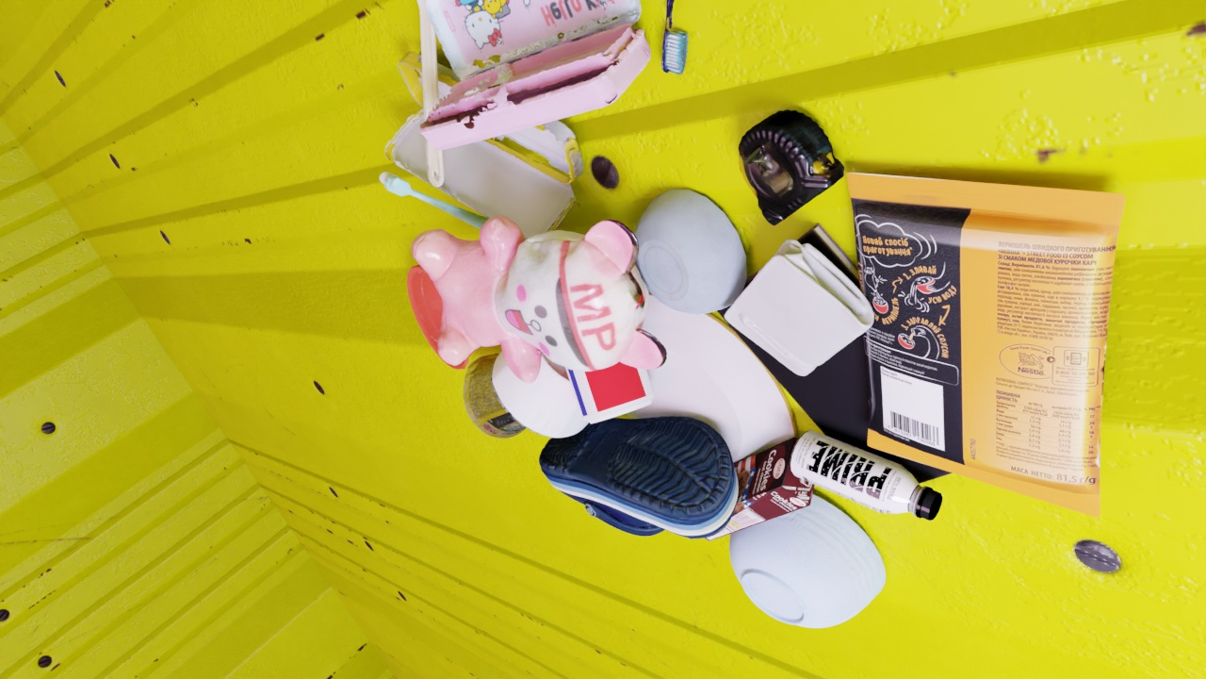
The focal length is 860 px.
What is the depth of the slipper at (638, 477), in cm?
83.5
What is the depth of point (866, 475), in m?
0.662
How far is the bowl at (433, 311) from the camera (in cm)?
100.3
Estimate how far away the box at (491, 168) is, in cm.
76.8
